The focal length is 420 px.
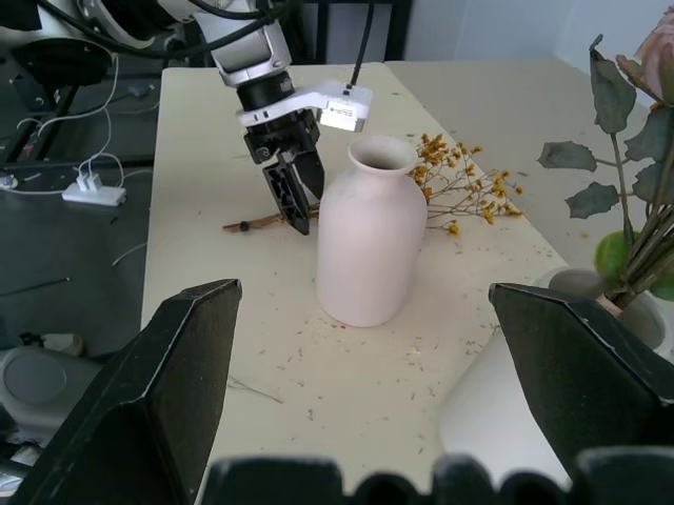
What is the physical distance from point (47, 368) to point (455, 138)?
0.569 m

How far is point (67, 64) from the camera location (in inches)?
13.09

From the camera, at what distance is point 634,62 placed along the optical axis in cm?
17.8

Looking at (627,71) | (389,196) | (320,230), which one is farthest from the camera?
(320,230)

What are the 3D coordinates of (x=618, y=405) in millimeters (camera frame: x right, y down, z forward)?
(44, 24, 63)

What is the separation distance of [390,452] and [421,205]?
0.541 feet

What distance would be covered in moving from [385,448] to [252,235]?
0.758 ft

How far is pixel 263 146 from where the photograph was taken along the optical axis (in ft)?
1.222

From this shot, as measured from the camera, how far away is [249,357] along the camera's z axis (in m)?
0.312

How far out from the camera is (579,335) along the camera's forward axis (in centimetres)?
7.2

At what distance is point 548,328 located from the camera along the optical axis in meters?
0.081

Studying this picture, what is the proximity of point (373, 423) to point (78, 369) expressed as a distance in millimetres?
339

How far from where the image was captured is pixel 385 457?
26.7 centimetres

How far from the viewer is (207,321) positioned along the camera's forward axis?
0.266 ft

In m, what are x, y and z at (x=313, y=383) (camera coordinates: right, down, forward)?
(-0.014, 0.096, 0.301)

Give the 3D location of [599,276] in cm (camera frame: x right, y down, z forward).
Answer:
(13.2, 1.2, 20.4)

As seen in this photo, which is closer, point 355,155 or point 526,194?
point 355,155

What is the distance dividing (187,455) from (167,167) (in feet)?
1.550

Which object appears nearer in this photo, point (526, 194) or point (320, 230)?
point (320, 230)

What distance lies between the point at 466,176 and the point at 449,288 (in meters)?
0.197

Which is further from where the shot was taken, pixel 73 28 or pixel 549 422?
pixel 73 28

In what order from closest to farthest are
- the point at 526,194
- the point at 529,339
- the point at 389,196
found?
the point at 529,339 < the point at 389,196 < the point at 526,194

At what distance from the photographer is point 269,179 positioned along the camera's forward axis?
383 millimetres
